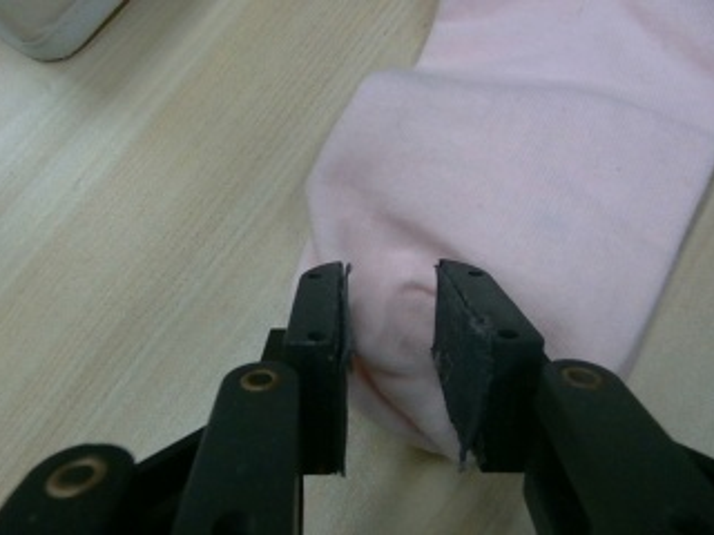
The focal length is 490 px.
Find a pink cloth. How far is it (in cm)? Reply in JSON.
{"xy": [518, 159], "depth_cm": 11.2}
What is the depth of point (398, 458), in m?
0.113
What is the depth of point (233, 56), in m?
0.158
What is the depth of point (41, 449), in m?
0.127
